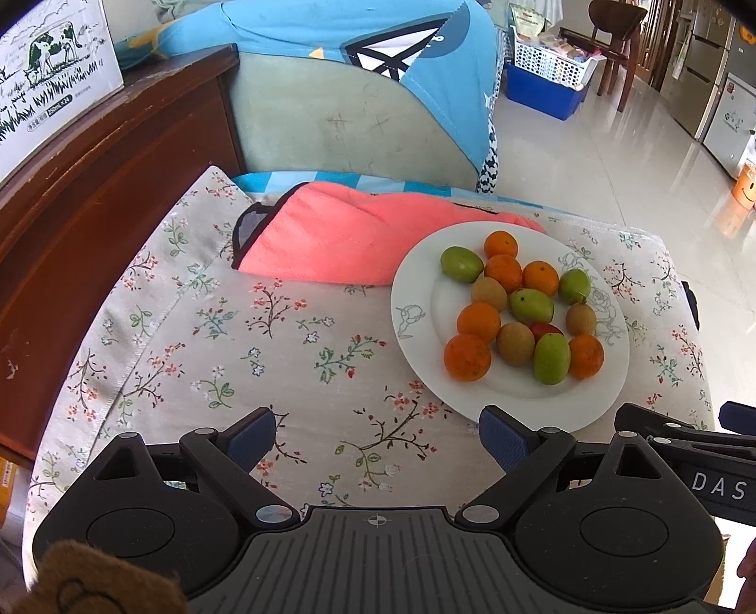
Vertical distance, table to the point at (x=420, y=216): 23mm.
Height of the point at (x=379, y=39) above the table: 168mm.
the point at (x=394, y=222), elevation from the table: 22mm.
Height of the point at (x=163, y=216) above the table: 37mm.
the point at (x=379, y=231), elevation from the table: 25mm.
